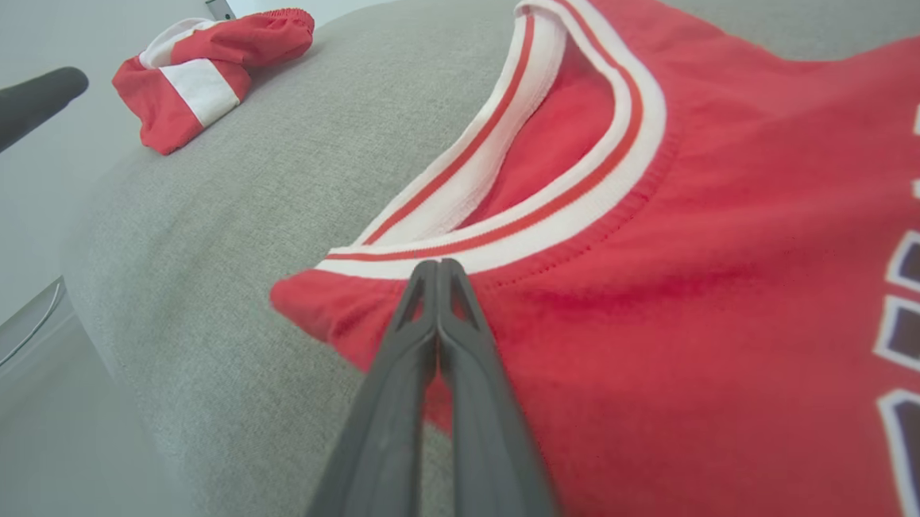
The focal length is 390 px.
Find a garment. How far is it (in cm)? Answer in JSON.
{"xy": [182, 82], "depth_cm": 32.7}
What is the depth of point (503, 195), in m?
0.137
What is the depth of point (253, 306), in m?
0.181
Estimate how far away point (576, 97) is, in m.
0.148
